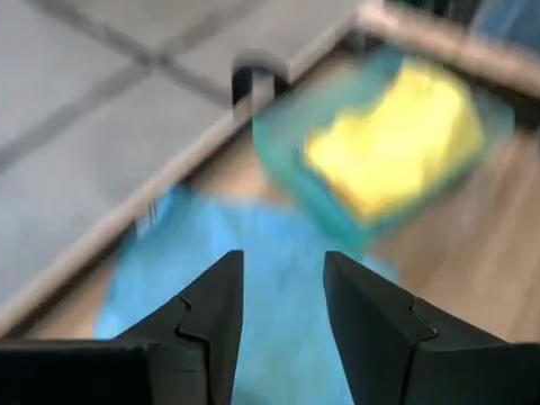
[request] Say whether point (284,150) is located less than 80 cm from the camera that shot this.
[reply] yes
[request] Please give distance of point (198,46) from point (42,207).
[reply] 1.286 m
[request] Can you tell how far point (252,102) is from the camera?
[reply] 0.535 m
